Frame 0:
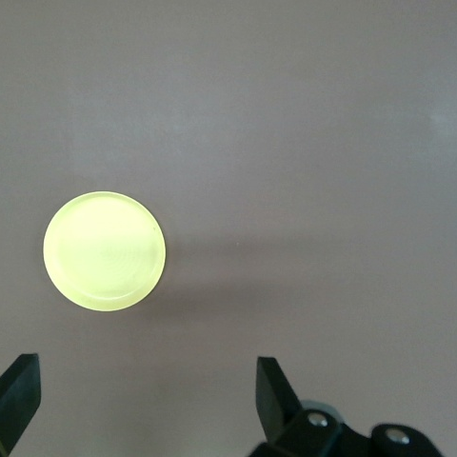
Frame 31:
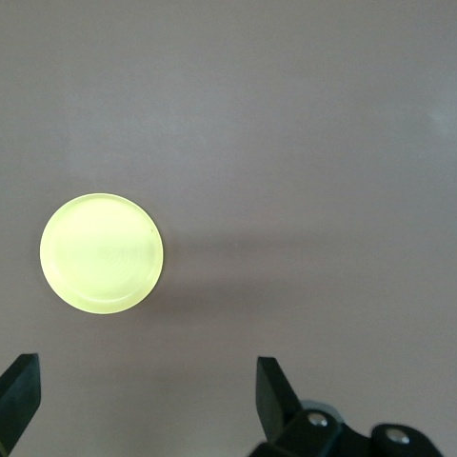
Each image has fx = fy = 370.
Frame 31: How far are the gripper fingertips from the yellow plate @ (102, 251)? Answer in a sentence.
The Euclidean distance from the gripper fingertips to the yellow plate @ (102, 251) is 416 mm.
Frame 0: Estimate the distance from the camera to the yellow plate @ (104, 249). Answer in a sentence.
The distance between the camera and the yellow plate @ (104, 249) comes out to 572 mm.
